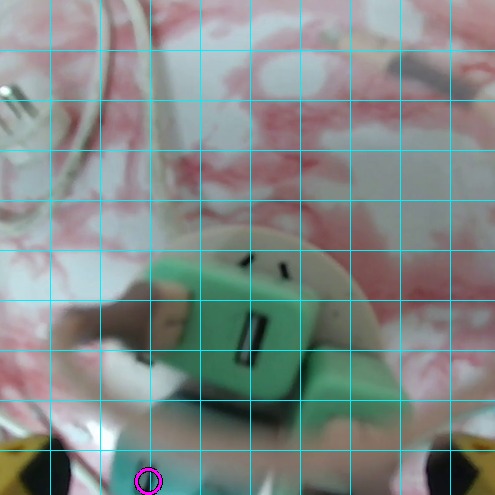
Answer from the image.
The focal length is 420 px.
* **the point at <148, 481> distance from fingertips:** 3.0 cm.
